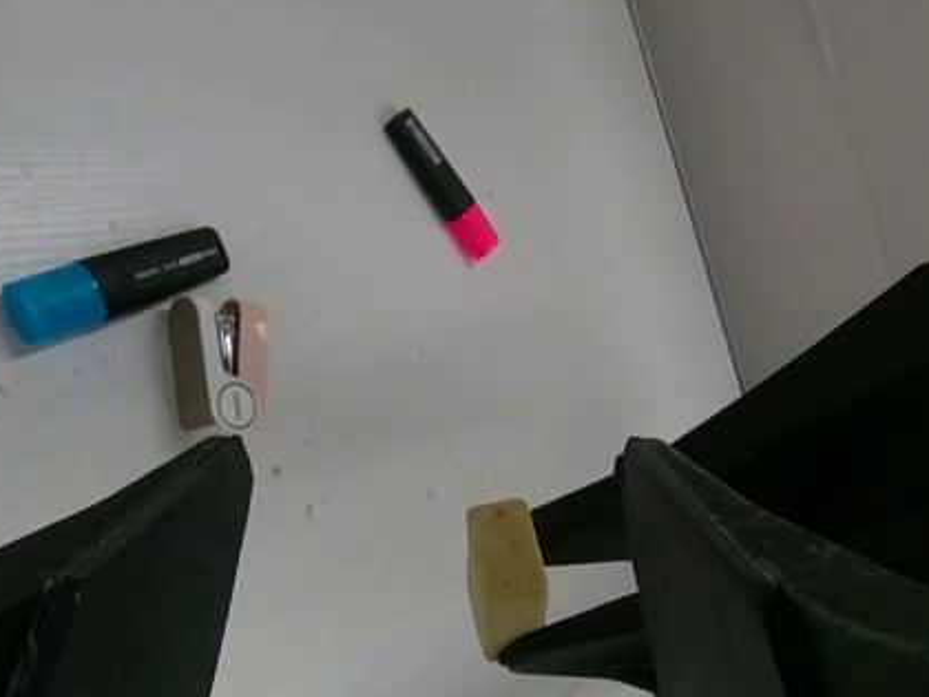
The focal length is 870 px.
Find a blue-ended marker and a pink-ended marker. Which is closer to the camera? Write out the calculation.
Blue-ended marker: pixel (60, 302), depth: about 33.8 cm
Pink-ended marker: pixel (445, 191), depth: about 54.4 cm
Compare the depths: 33.8 < 54.4
Closer: blue-ended marker
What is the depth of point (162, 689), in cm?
10.7
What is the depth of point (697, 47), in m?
0.890
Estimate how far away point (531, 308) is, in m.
0.613
